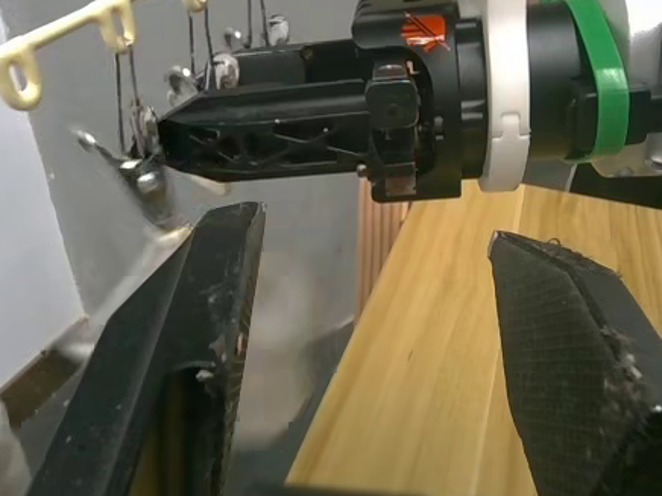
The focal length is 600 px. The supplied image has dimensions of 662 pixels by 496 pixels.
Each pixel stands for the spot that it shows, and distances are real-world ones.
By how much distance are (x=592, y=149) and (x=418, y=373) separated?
0.898ft

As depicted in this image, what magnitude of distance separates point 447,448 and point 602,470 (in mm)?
310

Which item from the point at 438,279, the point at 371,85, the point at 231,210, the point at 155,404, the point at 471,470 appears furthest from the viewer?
the point at 438,279

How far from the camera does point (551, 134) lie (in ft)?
0.516

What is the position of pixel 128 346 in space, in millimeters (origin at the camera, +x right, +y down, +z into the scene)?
(-22, 11, 65)

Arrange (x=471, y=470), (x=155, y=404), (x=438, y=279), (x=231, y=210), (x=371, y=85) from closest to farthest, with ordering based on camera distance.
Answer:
1. (x=155, y=404)
2. (x=231, y=210)
3. (x=371, y=85)
4. (x=471, y=470)
5. (x=438, y=279)

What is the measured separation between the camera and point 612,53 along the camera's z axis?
5.80 inches

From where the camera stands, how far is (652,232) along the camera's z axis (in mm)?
550

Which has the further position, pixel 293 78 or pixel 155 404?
pixel 293 78

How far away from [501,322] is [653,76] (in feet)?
0.323

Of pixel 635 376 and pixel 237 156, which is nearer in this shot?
pixel 635 376

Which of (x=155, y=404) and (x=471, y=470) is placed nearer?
(x=155, y=404)

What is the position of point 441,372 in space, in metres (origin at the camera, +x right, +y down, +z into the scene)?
(0.074, 0.084, 0.407)

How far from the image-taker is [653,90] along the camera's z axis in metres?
0.150

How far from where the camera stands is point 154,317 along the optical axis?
2.68 inches

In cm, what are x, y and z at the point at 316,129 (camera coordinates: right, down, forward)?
(-0.4, -3.1, 15.6)

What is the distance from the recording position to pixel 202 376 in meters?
0.063

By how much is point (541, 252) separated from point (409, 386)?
32.4cm

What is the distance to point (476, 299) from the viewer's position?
1.529 feet

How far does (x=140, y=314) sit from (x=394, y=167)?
10.1cm

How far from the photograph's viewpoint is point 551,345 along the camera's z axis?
79mm

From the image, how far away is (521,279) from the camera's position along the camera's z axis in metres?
0.092

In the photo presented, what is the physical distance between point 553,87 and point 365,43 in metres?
0.051
